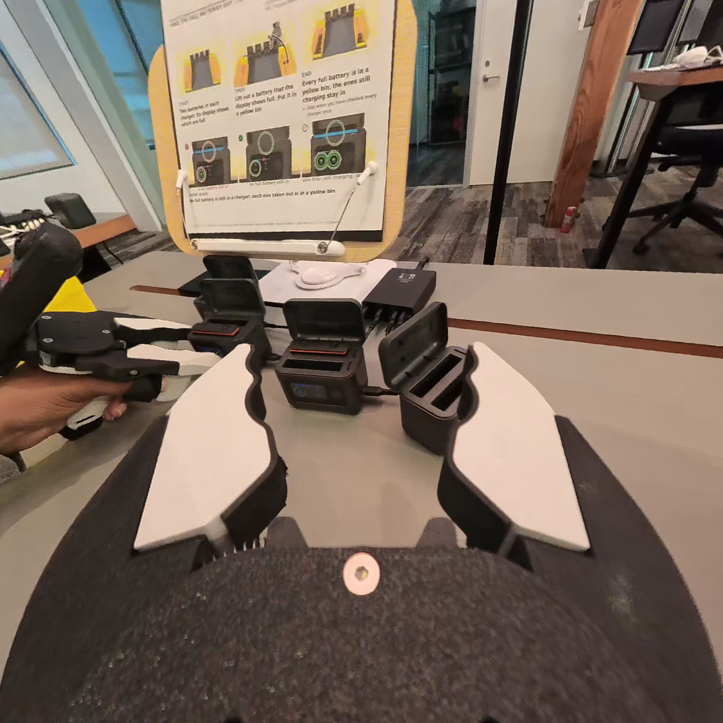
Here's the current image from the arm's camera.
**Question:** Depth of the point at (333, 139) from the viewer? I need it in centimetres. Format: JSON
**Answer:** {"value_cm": 30.7}

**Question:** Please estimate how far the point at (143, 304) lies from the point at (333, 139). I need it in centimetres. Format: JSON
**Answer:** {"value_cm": 43.9}

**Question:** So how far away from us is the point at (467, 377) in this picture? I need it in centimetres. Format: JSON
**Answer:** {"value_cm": 10.2}

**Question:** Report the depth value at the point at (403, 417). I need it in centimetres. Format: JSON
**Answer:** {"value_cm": 24.3}

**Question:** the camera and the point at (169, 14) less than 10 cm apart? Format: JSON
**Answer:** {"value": false}

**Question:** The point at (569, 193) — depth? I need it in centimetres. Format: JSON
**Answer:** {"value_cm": 206.0}

